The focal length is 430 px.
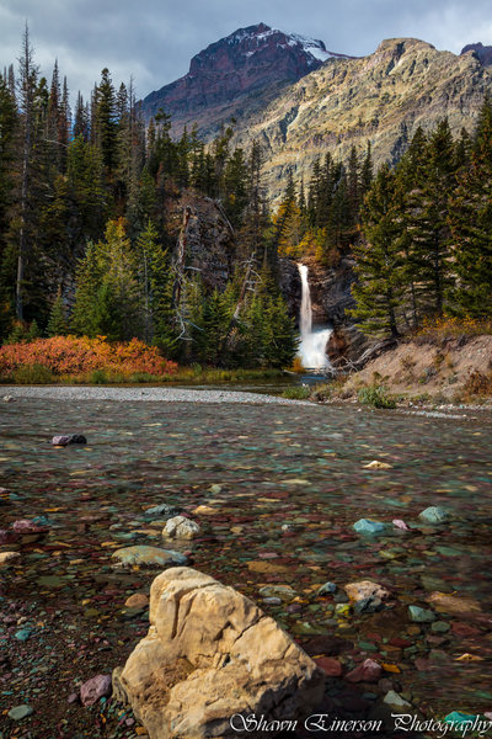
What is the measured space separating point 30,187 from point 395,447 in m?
43.8

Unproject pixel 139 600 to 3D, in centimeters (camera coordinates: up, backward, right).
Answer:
(-121, -225, -56)

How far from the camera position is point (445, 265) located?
2709cm

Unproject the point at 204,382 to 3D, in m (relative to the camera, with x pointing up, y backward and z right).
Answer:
(-1.02, -33.75, -3.25)

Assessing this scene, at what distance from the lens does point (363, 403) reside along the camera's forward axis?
56.8ft

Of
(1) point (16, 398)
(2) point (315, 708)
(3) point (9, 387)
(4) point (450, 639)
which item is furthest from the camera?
(3) point (9, 387)

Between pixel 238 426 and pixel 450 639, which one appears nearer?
pixel 450 639

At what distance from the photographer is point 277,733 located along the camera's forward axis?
1265mm

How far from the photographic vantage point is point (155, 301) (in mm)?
44344

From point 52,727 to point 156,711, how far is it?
360 millimetres

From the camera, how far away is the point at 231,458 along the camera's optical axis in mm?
6340

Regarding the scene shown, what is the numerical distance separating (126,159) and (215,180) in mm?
18103

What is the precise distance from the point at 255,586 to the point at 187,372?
3485 centimetres

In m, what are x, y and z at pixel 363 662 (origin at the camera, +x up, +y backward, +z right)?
(-1.19, -1.74, 0.48)

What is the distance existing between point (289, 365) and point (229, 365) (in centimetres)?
874

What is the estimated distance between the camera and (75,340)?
3319 cm

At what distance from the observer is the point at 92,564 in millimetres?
2709

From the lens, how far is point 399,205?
27156 mm

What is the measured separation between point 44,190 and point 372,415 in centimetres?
4592

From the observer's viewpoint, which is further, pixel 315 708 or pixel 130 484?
pixel 130 484

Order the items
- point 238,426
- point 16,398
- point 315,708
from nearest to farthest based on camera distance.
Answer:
point 315,708 → point 238,426 → point 16,398

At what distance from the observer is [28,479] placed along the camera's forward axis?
489 cm

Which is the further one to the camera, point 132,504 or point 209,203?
point 209,203
